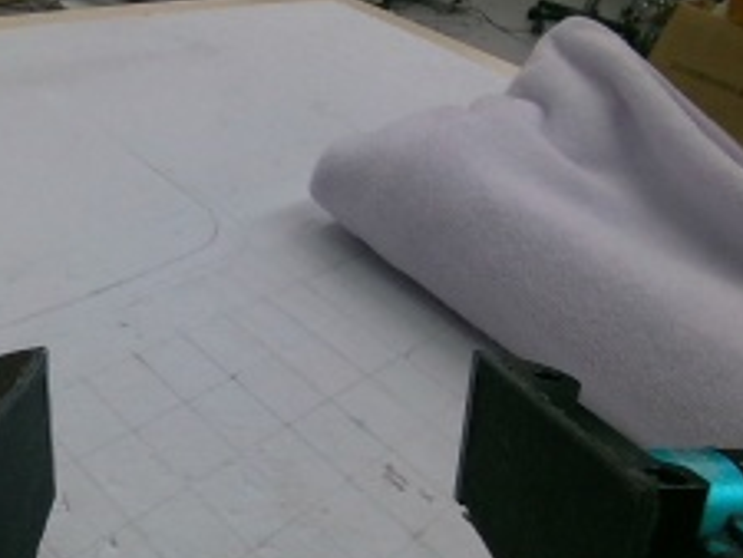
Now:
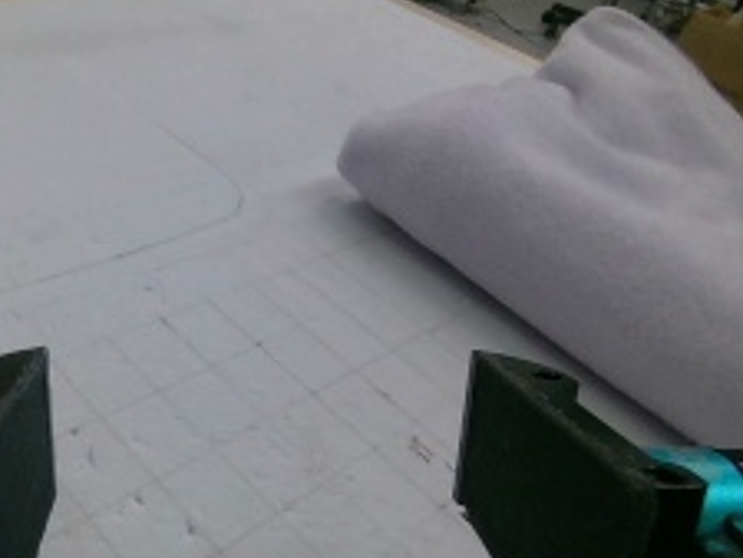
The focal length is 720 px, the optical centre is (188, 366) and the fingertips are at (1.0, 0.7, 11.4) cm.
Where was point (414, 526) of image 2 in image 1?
[388, 557]
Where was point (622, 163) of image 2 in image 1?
[589, 184]
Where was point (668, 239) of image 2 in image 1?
[628, 269]
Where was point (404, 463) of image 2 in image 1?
[378, 493]
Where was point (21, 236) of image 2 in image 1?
out of view
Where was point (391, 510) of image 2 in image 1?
[365, 541]
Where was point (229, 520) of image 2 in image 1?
out of view
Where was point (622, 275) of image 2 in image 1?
[580, 306]
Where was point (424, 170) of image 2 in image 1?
[391, 197]
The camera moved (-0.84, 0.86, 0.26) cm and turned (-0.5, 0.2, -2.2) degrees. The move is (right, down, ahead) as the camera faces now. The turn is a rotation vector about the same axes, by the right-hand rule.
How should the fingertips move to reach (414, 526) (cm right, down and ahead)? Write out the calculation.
In image 1: (388, 557)
Lens distortion: small
Corrected for the turn = (388, 557) rotated by (0.5, -0.2, 2.2) degrees = (378, 558)
Disparity in x = 378 − 414 = -36 px
Pixels from centre = 378 − 188 = 190 px
Depth = (focal length × move right − pixels from centre × move ahead) / disparity = (720 × (-0.84) − 190 × 0.26) / (-36) = (-604.8 − 49.4) / (-36) = -654.2 / (-36) = 18.2 cm
Right of the camera = (x − centre x) × depth / focal length = (414 − 188) × 18.2 / 720 = 5.7 cm
Down from the camera = (y − centre y) × depth / focal length = (526 − 366) × 18.2 / 720 = 4.0 cm
From the fingertips = (right, down, depth) − fingertips = (5.7, 4.0, 18.2) − (1.0, 0.7, 11.4) = (4.7, 3.3, 6.8) cm
Between the fingers? no
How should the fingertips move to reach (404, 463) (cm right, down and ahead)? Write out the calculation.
In image 1: (378, 493)
Lens distortion: small
Corrected for the turn = (378, 493) rotated by (0.5, -0.2, 2.2) degrees = (370, 494)
Disparity in x = 370 − 404 = -34 px
Pixels from centre = 370 − 188 = 182 px
Depth = (focal length × move right − pixels from centre × move ahead) / disparity = (720 × (-0.84) − 182 × 0.26) / (-34) = (-604.8 − 47.32) / (-34) = -652.12 / (-34) = 19.2 cm
Right of the camera = (x − centre x) × depth / focal length = (404 − 188) × 19.2 / 720 = 5.8 cm
Down from the camera = (y − centre y) × depth / focal length = (463 − 366) × 19.2 / 720 = 2.6 cm
From the fingertips = (right, down, depth) − fingertips = (5.8, 2.6, 19.2) − (1.0, 0.7, 11.4) = (4.8, 1.9, 7.8) cm
Between the fingers? no
